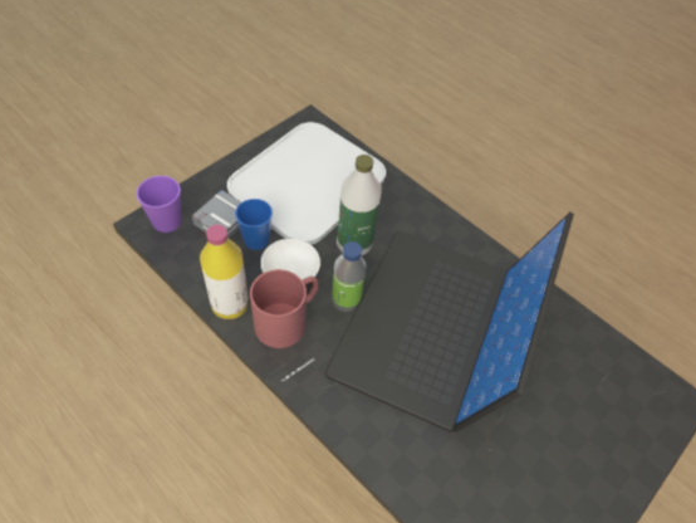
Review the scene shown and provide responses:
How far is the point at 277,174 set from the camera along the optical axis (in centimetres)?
122.7

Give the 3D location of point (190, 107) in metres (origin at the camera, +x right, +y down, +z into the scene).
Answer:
(-0.612, -0.597, 2.317)

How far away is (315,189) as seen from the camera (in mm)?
1210

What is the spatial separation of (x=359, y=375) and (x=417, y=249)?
283 mm

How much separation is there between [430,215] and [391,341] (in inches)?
12.00

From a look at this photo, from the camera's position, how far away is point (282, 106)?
235.5 cm

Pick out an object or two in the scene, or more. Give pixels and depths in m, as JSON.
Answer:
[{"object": "cup", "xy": [158, 196], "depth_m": 1.124}, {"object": "bottle", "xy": [348, 278], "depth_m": 0.967}, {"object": "mug", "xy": [280, 299], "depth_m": 1.040}, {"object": "tray", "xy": [302, 180], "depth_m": 1.221}]

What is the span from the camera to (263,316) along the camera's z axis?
0.927m

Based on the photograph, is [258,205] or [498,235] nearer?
[258,205]

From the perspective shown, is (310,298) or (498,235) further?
(498,235)

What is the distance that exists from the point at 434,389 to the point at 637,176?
1692mm

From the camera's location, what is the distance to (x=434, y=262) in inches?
43.84

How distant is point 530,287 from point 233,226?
546mm

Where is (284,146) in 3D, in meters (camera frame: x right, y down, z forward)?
(-0.136, -0.245, 1.274)

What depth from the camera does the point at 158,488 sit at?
1.506 meters

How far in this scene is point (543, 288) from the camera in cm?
87.0

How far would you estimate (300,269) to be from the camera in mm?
1094

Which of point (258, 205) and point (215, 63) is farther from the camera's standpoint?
point (215, 63)
